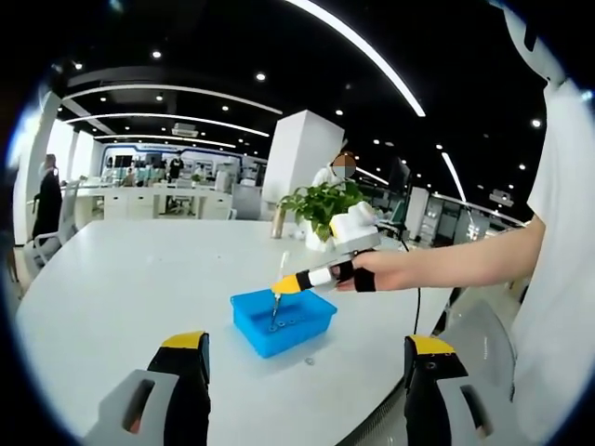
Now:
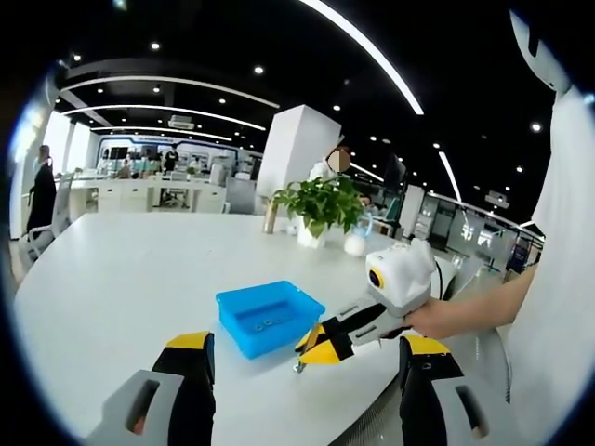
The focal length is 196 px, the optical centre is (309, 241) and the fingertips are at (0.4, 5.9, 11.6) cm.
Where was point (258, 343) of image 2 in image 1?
[273, 343]
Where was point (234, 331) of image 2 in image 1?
[249, 332]
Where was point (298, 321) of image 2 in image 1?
[311, 321]
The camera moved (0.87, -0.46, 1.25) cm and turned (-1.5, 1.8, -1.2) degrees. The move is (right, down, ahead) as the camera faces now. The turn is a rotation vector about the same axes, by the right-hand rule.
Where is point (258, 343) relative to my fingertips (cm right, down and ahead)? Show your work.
Same point in image 1: (273, 343)
Lens distortion: too large to triangulate
Depth by eye ≈ 25.2 cm
Right of the camera ≈ -7.3 cm
Down from the camera ≈ 14.8 cm
From the fingertips = (right, down, depth) − fingertips = (-7.3, 14.8, 25.2) − (0.4, 5.9, 11.6) = (-7.7, 8.9, 13.6) cm
Would the fingertips close on that exact spot? no
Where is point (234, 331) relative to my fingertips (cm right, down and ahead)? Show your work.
Same point in image 1: (249, 332)
Lens distortion: too large to triangulate
Depth by eye ≈ 26.9 cm
Right of the camera ≈ -11.7 cm
Down from the camera ≈ 14.0 cm
From the fingertips = (right, down, depth) − fingertips = (-11.7, 14.0, 26.9) − (0.4, 5.9, 11.6) = (-12.1, 8.1, 15.3) cm
Would the fingertips close on that exact spot? no
